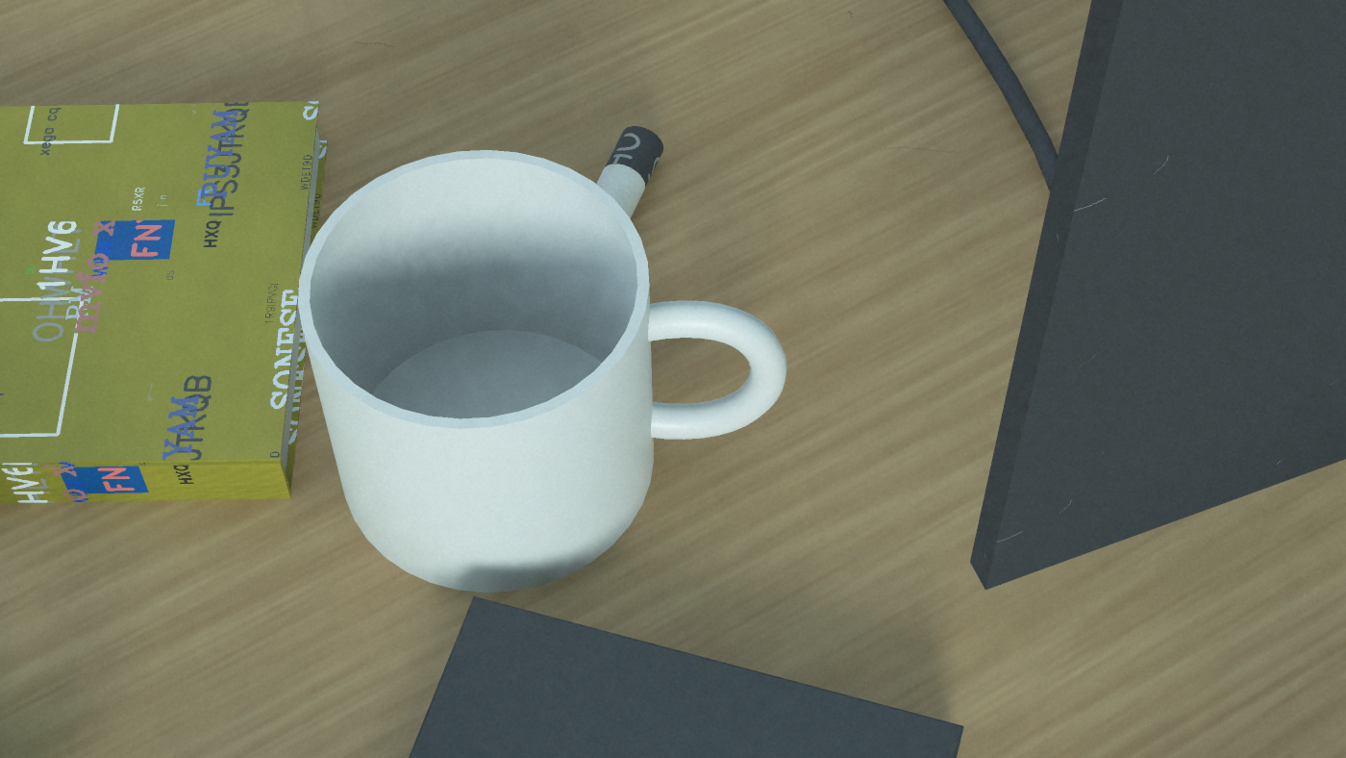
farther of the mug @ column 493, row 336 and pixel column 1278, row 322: The mug @ column 493, row 336.
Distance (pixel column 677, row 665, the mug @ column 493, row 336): 132 millimeters.
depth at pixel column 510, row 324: 627 millimeters.
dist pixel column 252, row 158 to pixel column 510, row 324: 99 millimeters.
